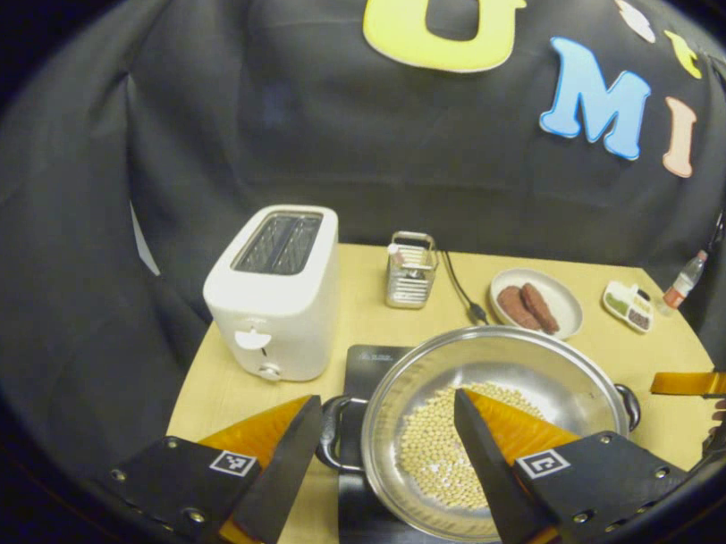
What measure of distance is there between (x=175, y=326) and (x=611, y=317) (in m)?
1.152

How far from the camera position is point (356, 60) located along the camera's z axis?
1.306ft

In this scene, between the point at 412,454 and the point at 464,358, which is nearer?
the point at 412,454

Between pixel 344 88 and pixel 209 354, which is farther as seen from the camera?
pixel 344 88

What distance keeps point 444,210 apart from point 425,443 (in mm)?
543

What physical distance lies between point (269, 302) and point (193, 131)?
1.693ft

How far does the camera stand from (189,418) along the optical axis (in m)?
0.291

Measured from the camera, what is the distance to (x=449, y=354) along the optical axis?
0.295 metres

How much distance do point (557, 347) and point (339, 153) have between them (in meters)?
0.542

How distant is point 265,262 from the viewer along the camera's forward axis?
1.027 ft

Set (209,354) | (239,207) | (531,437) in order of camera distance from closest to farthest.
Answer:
(531,437) < (209,354) < (239,207)

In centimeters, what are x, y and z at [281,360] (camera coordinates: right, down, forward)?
(-10.0, 12.0, 31.9)

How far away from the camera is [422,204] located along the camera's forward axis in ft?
2.020

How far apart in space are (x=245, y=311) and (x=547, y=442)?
0.268m

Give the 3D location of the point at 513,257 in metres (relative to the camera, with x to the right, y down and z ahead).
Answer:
(0.393, -0.040, 0.674)

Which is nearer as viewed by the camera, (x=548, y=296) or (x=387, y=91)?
(x=387, y=91)

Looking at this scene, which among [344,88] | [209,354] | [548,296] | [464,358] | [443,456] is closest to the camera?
[443,456]

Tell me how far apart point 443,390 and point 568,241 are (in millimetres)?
677

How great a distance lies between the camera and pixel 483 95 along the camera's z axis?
17.16 inches

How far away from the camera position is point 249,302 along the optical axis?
26.5 cm

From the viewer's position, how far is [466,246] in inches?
27.26

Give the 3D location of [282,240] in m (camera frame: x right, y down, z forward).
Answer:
(-0.103, -0.044, 0.353)

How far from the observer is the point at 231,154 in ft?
1.713
